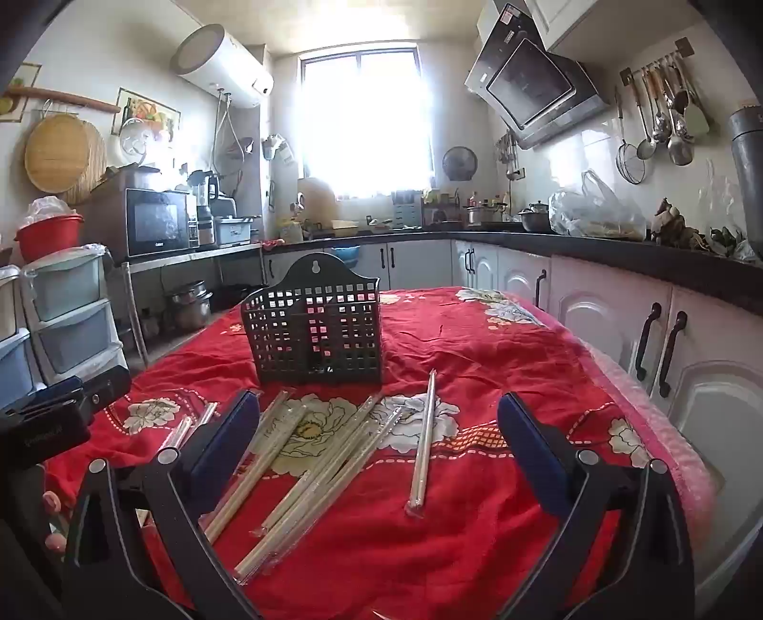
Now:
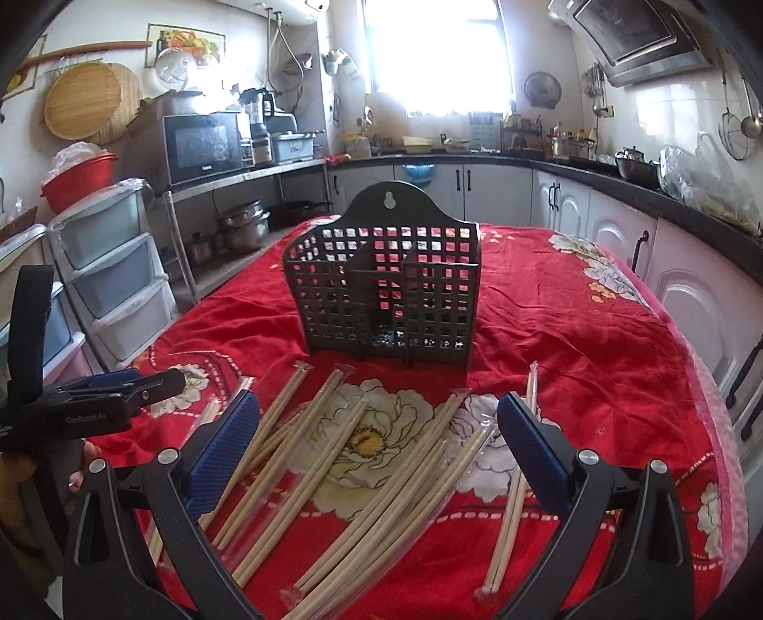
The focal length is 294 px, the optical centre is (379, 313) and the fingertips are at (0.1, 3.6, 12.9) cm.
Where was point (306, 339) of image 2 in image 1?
[258, 375]
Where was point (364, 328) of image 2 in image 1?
[301, 361]
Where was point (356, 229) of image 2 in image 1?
[292, 290]
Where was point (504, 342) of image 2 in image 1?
[409, 362]
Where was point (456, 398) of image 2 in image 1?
[373, 399]
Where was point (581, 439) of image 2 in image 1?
[477, 412]
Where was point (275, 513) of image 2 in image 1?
[241, 479]
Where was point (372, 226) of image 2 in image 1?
[303, 287]
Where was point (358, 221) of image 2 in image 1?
[293, 284]
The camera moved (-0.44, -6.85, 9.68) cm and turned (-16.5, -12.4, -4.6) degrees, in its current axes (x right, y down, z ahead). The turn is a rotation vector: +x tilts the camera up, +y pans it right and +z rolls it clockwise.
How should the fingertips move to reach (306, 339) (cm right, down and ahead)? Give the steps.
Same point in image 1: (258, 375)
Lens distortion: too large to triangulate
Estimated depth ≈ 31.2 cm
Right of the camera ≈ -7.9 cm
Down from the camera ≈ 2.8 cm
From the fingertips = (right, down, depth) - fingertips = (-7.9, 2.8, 31.2) - (0.1, 3.6, 12.9) = (-8.0, -0.8, 18.3) cm
Between the fingers? no
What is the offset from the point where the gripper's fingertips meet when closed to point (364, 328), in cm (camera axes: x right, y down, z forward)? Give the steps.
Same point in image 1: (301, 361)
Lens distortion: small
Without the rotation = (301, 361) rotated by (16.5, 12.4, 4.6) degrees = (367, 272)
Disparity in y = 272 - 328 = -56 px
Pixels from centre = 272 - 313 = -41 px
Depth = (focal length * move down - pixels from centre * move ahead) / disparity = (294 * (-6.85) - (-41) * 9.68) / (-56) = (-2013.9 - (-396.88)) / (-56) = -1617.02 / (-56) = 28.9 cm
Right of the camera = (x - centre x) * depth / focal length = (364 - 379) * 28.9 / 294 = -1.5 cm
Down from the camera = (y - centre y) * depth / focal length = (328 - 313) * 28.9 / 294 = 1.5 cm
From the fingertips = (right, down, depth) - fingertips = (-1.5, 1.5, 28.9) - (0.1, 3.6, 12.9) = (-1.6, -2.1, 16.0) cm
Between the fingers? no
